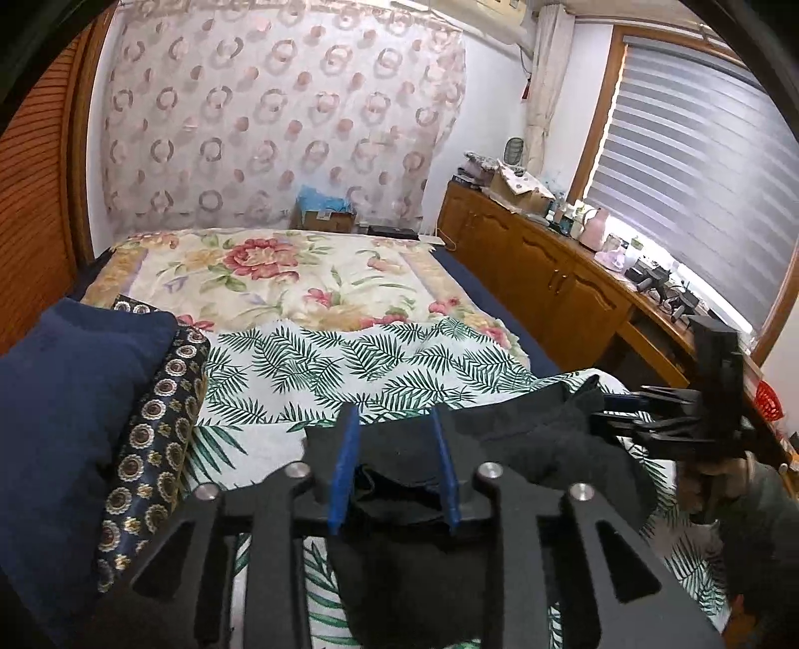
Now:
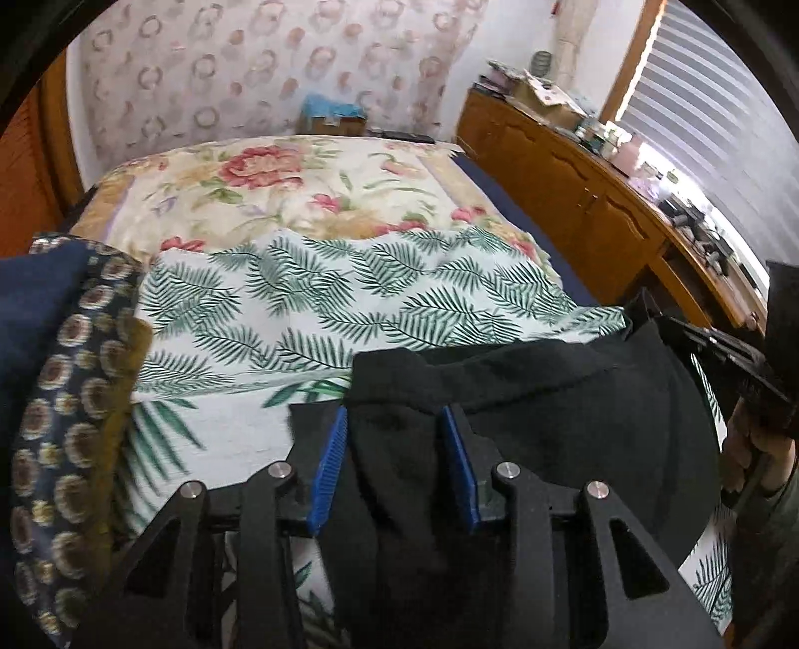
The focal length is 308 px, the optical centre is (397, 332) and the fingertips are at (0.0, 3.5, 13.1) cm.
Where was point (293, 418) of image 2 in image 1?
[308, 439]
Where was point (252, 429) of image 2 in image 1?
[277, 445]
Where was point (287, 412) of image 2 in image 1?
[304, 434]
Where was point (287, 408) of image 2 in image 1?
[304, 431]
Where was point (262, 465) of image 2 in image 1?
[279, 465]
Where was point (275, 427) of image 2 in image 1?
[295, 444]
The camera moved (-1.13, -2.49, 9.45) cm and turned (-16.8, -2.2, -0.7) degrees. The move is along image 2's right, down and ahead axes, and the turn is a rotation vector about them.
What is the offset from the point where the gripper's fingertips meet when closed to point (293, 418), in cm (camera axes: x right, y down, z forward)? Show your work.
Match in image 1: (308, 439)
Lens distortion: too large to triangulate
Depth by eye ≈ 12.7 cm
Right of the camera ≈ -4.6 cm
Down from the camera ≈ 3.8 cm
From the fingertips = (right, down, depth) − fingertips = (-4.6, 3.8, 12.7) − (0.0, 3.5, 13.1) = (-4.6, 0.3, -0.4) cm
Is that point where the fingertips would close? maybe
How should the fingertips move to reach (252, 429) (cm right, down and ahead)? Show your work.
Match in image 1: (277, 445)
Lens distortion: too large to triangulate
Depth by eye ≈ 12.1 cm
Right of the camera ≈ -6.4 cm
Down from the camera ≈ 4.3 cm
From the fingertips = (right, down, depth) − fingertips = (-6.4, 4.3, 12.1) − (0.0, 3.5, 13.1) = (-6.4, 0.8, -1.0) cm
Is that point where the fingertips would close? no
